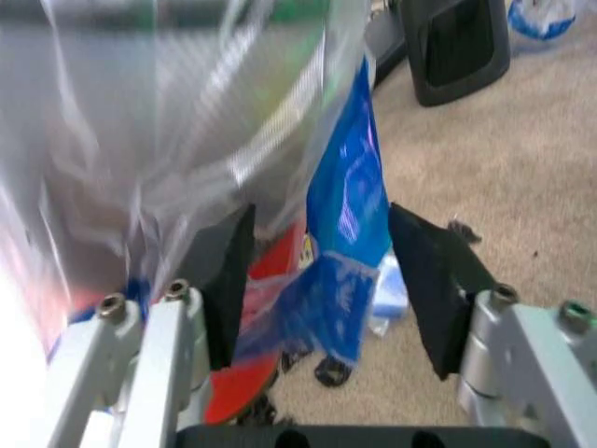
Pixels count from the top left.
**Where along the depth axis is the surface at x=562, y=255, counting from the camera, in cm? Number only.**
39.0

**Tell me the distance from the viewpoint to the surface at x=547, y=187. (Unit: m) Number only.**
0.466

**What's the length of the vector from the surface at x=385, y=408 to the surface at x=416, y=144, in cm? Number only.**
50.6

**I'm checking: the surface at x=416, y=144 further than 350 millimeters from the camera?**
Yes.

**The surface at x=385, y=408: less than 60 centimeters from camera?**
Yes.

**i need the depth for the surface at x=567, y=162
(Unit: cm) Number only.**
47.5

